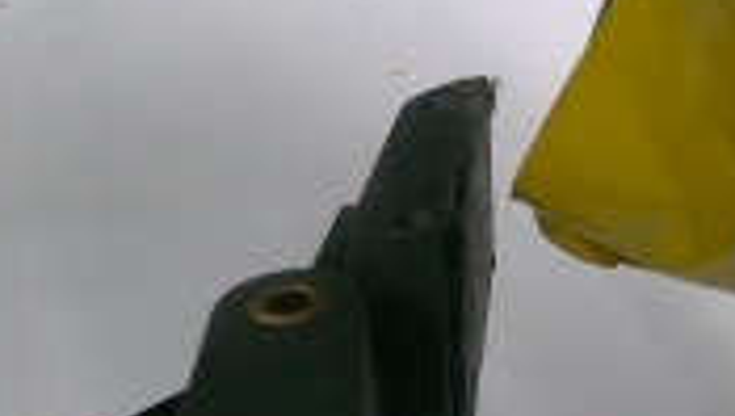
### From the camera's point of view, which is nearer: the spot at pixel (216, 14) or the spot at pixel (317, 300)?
spot at pixel (317, 300)

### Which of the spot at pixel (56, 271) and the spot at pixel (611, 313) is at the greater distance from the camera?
spot at pixel (56, 271)

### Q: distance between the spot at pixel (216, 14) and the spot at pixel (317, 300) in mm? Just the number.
199

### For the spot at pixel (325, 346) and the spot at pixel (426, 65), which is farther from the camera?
spot at pixel (426, 65)

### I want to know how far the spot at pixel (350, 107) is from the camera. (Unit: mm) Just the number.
233

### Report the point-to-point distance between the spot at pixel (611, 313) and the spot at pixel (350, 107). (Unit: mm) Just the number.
85

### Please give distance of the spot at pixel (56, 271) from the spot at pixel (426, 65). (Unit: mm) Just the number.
97

